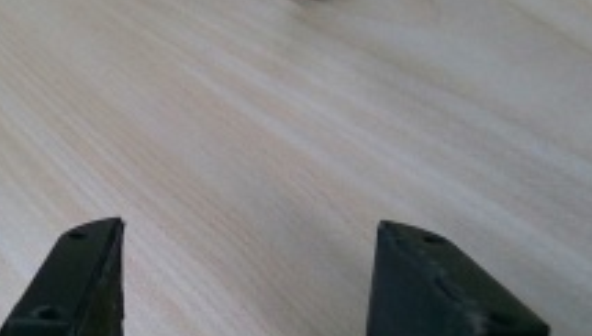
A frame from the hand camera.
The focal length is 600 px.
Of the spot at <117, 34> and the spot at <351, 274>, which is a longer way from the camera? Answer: The spot at <117, 34>
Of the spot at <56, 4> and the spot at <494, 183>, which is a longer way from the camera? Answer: The spot at <56, 4>
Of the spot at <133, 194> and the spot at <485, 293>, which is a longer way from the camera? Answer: The spot at <133, 194>
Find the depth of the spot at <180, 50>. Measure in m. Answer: 0.186 meters
